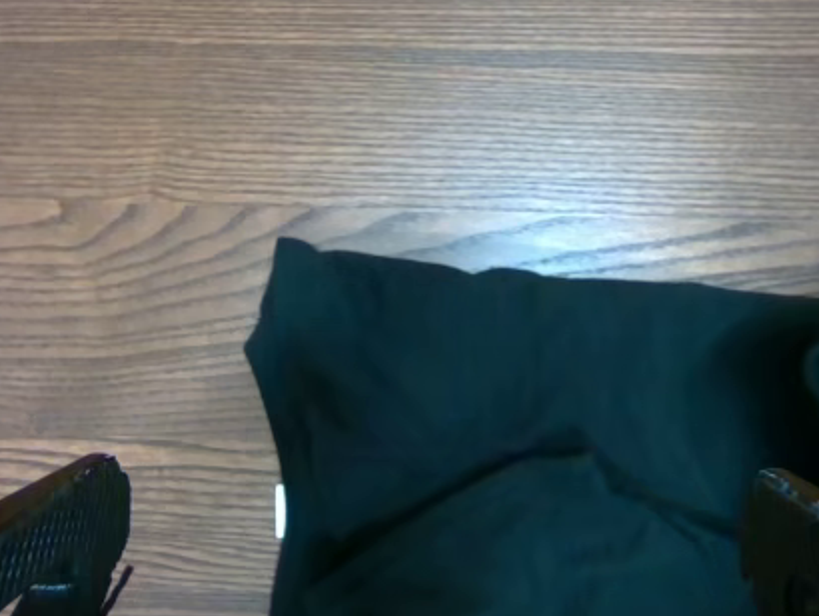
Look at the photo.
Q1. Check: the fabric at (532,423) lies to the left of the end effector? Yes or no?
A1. no

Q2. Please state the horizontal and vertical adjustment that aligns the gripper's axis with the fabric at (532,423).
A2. right by 46 mm, down by 139 mm

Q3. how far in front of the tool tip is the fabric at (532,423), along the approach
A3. 183 mm

